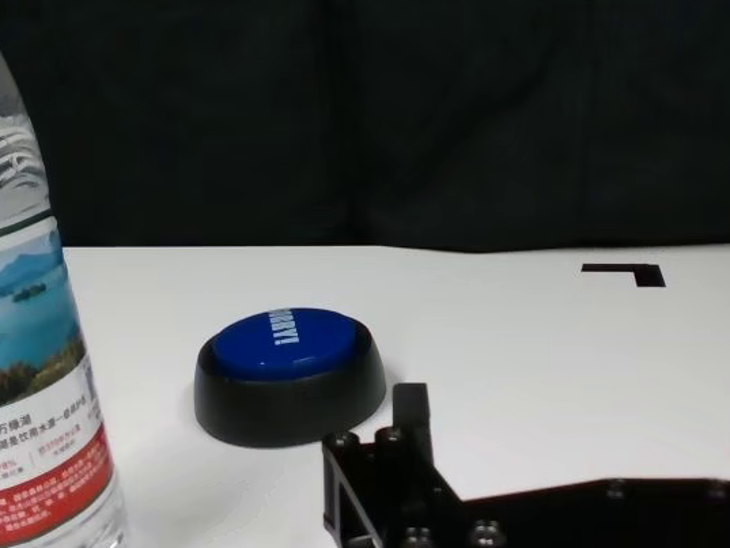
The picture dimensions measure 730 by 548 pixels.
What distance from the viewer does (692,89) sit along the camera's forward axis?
0.494 m

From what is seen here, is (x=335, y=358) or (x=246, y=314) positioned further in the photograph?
(x=246, y=314)

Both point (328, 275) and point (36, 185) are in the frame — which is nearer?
point (36, 185)

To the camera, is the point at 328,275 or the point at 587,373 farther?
the point at 328,275

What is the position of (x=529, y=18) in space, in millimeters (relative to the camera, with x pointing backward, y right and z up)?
(-505, 101, 156)

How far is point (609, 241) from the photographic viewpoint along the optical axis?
54.8cm

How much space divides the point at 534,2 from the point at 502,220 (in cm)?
14.0

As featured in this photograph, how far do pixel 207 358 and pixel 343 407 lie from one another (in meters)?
0.064

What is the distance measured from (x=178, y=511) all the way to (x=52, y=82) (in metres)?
0.390

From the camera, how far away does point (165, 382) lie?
41.5cm

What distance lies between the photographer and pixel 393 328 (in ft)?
1.495

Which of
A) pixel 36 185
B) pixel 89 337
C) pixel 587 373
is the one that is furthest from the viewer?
pixel 89 337

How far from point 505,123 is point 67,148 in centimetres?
32.1

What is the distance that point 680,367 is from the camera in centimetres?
38.3

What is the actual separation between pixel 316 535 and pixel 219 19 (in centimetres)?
38.5

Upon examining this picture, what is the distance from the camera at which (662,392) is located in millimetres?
362

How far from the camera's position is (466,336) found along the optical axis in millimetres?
437

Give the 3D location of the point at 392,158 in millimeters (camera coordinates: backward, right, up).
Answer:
(-573, 19, 81)

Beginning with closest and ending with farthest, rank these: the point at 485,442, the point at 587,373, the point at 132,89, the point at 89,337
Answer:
1. the point at 485,442
2. the point at 587,373
3. the point at 89,337
4. the point at 132,89

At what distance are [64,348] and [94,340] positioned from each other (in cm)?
24.5

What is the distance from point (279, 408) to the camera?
340 millimetres

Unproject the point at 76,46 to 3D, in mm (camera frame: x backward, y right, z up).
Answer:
(-576, -197, 156)

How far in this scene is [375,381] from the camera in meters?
0.371
